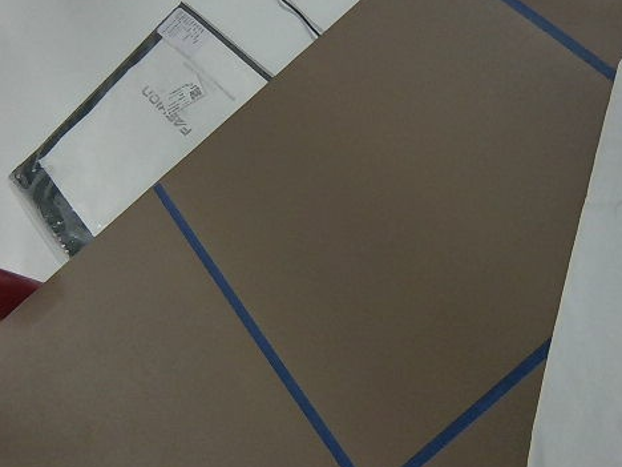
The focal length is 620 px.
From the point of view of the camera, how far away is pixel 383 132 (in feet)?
2.007

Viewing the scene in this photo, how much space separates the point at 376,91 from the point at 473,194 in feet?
0.513

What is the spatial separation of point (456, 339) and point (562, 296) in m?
0.095

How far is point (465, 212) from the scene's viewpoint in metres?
0.553

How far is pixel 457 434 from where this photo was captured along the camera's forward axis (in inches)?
19.48

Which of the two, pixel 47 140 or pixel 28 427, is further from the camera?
pixel 47 140

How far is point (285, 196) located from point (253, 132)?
3.52 inches

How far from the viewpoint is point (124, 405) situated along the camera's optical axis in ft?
2.035

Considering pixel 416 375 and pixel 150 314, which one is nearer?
pixel 416 375

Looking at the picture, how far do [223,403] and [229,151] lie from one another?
264mm

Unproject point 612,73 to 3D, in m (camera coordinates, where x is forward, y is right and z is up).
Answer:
(0.542, 0.272, 0.144)

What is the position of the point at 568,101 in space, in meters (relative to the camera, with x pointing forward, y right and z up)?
(0.549, 0.234, 0.120)

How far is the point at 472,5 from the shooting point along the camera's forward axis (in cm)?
62.0

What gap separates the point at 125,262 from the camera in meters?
0.677

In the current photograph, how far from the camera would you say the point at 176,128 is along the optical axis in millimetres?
850

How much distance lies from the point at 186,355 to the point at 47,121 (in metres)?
0.518

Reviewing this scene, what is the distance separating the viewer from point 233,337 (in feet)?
1.968

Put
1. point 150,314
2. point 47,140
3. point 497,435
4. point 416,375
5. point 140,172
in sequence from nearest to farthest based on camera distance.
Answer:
point 497,435 < point 416,375 < point 150,314 < point 140,172 < point 47,140

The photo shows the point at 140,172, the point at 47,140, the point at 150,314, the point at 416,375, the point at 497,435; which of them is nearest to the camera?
the point at 497,435

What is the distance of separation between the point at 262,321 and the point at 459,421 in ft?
0.671

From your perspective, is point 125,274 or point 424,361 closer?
point 424,361

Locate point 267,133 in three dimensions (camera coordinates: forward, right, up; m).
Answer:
(0.662, -0.046, 0.106)

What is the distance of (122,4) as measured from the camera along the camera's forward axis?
0.971 metres
